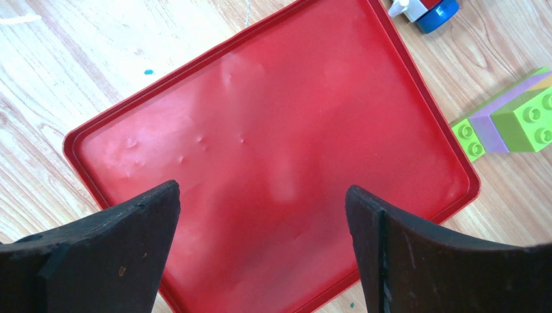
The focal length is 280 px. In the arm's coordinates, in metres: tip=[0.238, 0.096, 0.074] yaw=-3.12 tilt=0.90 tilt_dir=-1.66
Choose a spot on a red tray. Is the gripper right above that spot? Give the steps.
Red tray: pixel (297, 115)
Spot straight below the gripper: (255, 180)
Gap right in the image: about 0.032 m
Gap up in the image: about 0.048 m
Image right, in the arm's axes = (cos(yaw), sin(yaw)) = (cos(-3.12), sin(-3.12)) = (-1.000, -0.022)
Image up, in the arm's axes = (-sin(yaw), cos(yaw)) = (0.022, -1.000)
Move = gap right * image right + gap up * image up = 0.032 * (-1.000, -0.022) + 0.048 * (0.022, -1.000) = (-0.031, -0.049) m
New position = tip + move = (0.238, 0.096) + (-0.031, -0.049) = (0.207, 0.047) m
Length of the move = sqrt((-0.031)^2 + (-0.049)^2) = 0.058 m
Lined up (within 0.02 m)? 0.058 >= 0.02, so no
